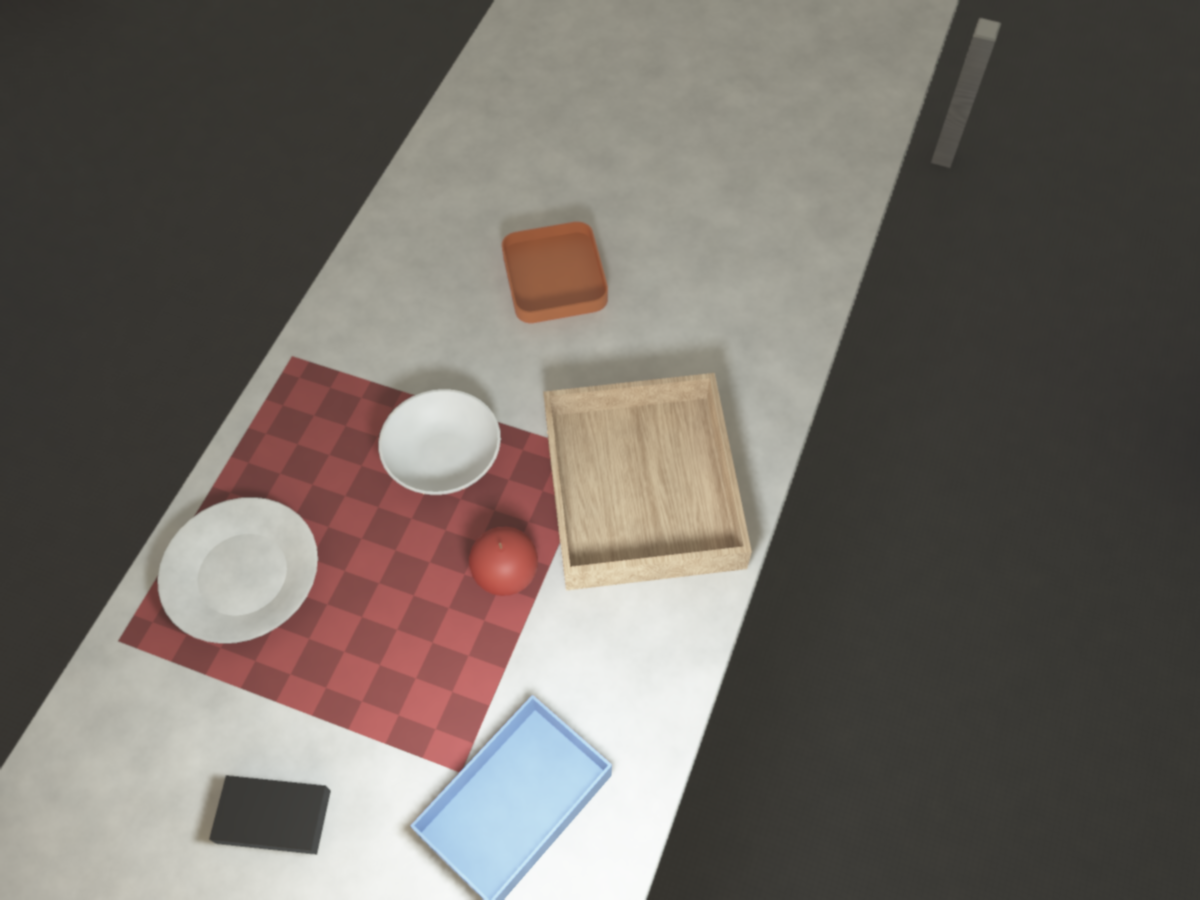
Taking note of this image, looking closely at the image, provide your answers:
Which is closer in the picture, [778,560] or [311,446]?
[311,446]

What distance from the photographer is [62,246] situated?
8.813ft

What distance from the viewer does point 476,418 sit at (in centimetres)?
141.6

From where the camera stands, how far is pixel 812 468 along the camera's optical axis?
7.766 ft

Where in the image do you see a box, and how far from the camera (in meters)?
(270, 814), 1.175 meters

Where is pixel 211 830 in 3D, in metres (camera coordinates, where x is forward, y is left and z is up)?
(1.168, 0.397, -0.389)

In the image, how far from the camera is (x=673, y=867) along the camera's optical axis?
1.98 m

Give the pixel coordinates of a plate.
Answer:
(237, 570)

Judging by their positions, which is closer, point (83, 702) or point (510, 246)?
point (83, 702)

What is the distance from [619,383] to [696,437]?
4.61 inches

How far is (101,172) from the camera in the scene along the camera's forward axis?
9.189 ft

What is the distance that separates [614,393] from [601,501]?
0.449ft

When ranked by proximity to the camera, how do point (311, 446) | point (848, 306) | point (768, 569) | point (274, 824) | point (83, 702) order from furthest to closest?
point (768, 569), point (848, 306), point (311, 446), point (83, 702), point (274, 824)

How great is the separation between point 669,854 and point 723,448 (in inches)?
37.32

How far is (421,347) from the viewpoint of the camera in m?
1.49

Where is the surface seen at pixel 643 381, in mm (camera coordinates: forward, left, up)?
(1405, -53, 84)

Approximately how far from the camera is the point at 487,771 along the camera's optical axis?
47.90 inches

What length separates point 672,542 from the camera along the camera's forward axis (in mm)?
1347

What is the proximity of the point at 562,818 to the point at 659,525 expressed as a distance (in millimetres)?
366
